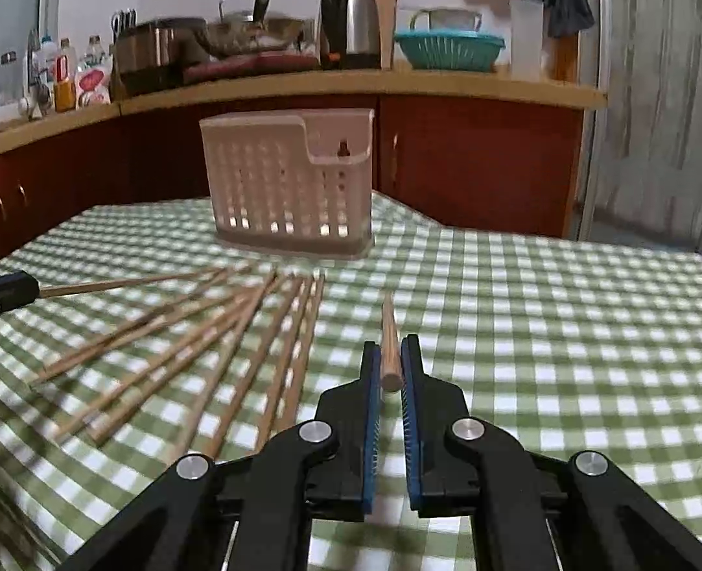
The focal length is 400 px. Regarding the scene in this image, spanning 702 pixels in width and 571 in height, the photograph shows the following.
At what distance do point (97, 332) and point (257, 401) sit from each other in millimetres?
183

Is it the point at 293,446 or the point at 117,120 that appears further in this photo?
the point at 117,120

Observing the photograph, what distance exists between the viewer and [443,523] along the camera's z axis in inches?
6.41

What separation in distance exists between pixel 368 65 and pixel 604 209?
112.3 cm

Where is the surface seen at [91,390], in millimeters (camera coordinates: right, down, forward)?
(-194, 81, 244)

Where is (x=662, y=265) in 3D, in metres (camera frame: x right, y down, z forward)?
(0.367, -0.017, 0.367)

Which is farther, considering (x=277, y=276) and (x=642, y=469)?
(x=277, y=276)

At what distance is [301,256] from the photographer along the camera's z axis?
1.373ft

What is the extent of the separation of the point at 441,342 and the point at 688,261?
0.370 m

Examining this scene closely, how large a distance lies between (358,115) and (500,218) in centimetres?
42.8

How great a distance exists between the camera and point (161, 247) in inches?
18.11

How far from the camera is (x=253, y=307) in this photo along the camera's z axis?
0.326 m

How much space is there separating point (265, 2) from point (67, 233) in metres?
0.615

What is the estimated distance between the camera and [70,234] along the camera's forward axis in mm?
526

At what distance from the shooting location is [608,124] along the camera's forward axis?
3.843 feet

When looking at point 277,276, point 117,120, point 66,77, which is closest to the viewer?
point 277,276

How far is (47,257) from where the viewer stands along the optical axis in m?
0.453

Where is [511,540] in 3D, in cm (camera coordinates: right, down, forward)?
(2.2, 3.8, 4.6)

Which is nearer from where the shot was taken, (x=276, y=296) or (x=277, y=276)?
(x=276, y=296)

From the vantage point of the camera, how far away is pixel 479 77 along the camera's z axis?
1.877 feet

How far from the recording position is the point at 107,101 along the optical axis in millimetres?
1011

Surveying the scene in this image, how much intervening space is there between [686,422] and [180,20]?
134.6cm

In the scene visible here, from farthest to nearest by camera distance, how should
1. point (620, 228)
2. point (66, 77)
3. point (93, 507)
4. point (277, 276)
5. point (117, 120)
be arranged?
point (620, 228) > point (66, 77) > point (117, 120) > point (277, 276) > point (93, 507)
